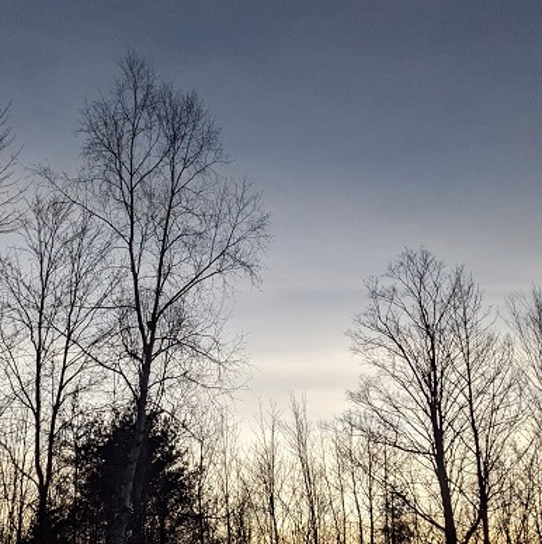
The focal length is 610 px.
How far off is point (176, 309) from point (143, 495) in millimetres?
12572

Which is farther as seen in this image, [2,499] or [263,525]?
[263,525]

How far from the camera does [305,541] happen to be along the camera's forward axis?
34806 mm

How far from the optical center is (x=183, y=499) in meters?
31.1

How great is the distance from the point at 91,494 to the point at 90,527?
88.5 inches

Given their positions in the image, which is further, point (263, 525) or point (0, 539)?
point (263, 525)

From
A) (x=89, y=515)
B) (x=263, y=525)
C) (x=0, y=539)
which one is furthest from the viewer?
(x=263, y=525)

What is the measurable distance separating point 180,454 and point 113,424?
22.4ft

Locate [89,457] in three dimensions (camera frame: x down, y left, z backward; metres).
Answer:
(7.49, 7.39, -24.95)

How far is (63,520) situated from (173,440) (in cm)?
572

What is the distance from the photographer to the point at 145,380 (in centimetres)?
1448

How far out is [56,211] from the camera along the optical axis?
20300 millimetres

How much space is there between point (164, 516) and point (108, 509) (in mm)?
7755

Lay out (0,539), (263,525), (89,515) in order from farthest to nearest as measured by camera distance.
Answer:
1. (263,525)
2. (89,515)
3. (0,539)

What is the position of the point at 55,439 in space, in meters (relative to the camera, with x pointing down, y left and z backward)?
(5.53, 7.16, -20.32)

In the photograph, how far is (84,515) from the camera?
26343 millimetres

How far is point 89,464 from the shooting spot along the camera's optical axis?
84.4 ft

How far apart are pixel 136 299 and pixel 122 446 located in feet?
35.3

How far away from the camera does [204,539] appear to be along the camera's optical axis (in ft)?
112

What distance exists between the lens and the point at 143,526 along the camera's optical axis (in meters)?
30.0

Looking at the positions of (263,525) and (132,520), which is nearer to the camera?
(132,520)

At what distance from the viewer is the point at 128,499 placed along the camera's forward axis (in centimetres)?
1368

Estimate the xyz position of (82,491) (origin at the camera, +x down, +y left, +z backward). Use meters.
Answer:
(9.27, 8.04, -26.24)
